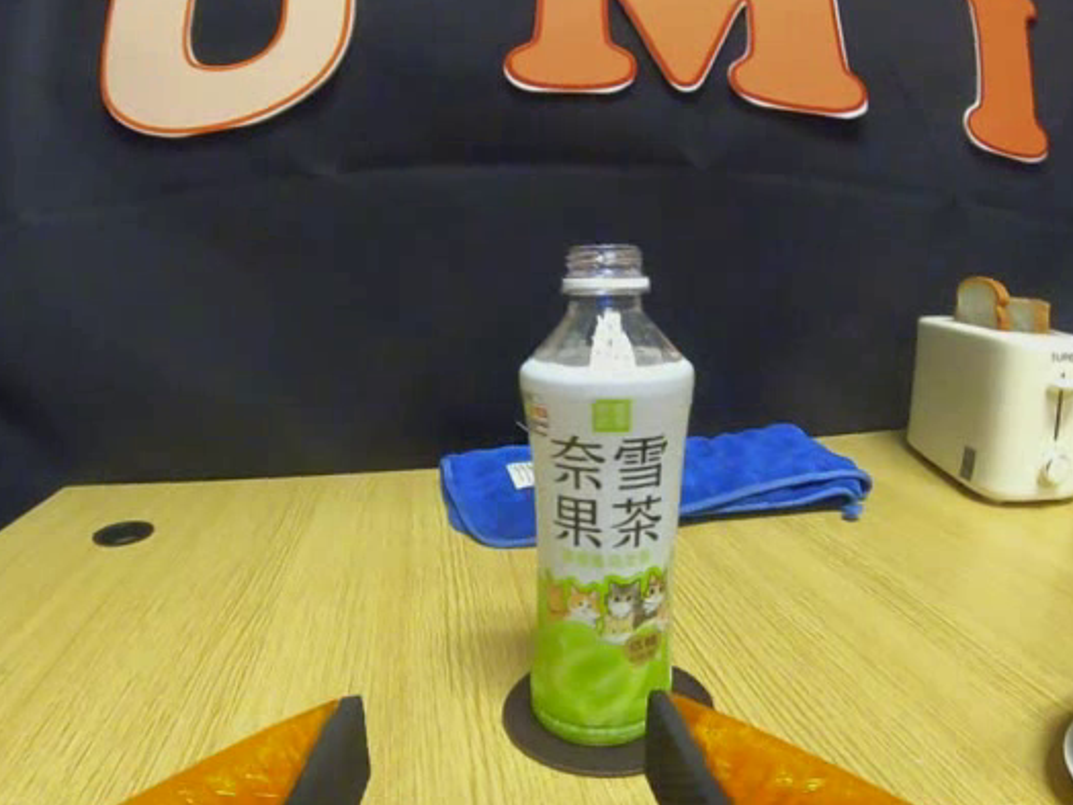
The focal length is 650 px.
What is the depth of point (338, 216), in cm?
61.7
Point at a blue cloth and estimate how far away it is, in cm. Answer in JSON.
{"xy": [766, 468], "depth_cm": 54.8}
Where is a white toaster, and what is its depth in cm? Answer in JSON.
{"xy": [1002, 402], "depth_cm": 47.7}
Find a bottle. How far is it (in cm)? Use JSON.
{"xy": [611, 382], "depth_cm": 22.4}
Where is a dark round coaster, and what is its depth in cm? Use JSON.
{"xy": [584, 760], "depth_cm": 25.2}
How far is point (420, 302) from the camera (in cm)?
65.5
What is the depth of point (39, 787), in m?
0.202
